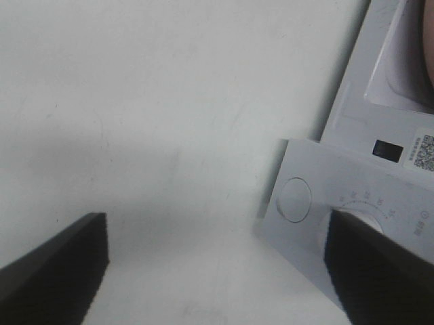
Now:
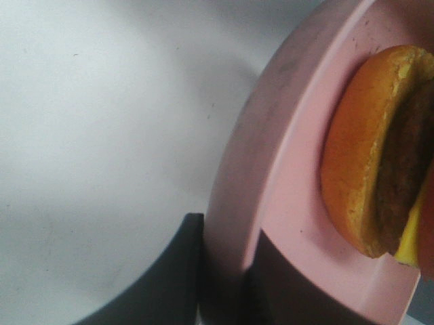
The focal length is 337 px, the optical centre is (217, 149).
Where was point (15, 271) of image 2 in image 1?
[83, 164]
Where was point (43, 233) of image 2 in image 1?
[94, 128]
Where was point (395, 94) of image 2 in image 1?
out of view
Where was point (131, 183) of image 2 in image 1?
[159, 68]
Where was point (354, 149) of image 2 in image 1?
out of view
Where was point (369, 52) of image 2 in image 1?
out of view
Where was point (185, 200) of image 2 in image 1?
[222, 77]
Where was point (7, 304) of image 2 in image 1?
[87, 193]
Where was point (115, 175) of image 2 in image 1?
[140, 62]
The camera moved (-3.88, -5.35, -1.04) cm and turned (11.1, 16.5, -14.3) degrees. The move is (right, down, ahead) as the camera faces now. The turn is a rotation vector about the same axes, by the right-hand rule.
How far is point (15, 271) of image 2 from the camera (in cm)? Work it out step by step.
Match in image 1: (83, 164)
Lens distortion: small
Corrected for the turn = (83, 164) rotated by (-11.1, -16.5, 14.3) degrees = (-60, 185)
Parallax in y = 185 - 271 = -86 px
Pixels from centre = 185 - 149 = 36 px
Depth = (focal length * move down - pixels from centre * move ahead) / parallax = (337 * (-5.35) - 36 * (-1.04)) / (-86) = (-1802.95 - (-37.44)) / (-86) = -1765.51 / (-86) = 20.5 cm
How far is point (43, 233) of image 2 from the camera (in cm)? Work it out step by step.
Match in image 1: (94, 128)
Lens distortion: small
Corrected for the turn = (94, 128) rotated by (-11.1, -16.5, 14.3) degrees = (-29, 147)
Parallax in y = 147 - 233 = -86 px
Pixels from centre = 147 - 149 = -2 px
Depth = (focal length * move down - pixels from centre * move ahead) / parallax = (337 * (-5.35) - (-2) * (-1.04)) / (-86) = (-1802.95 - 2.08) / (-86) = -1805.03 / (-86) = 21.0 cm
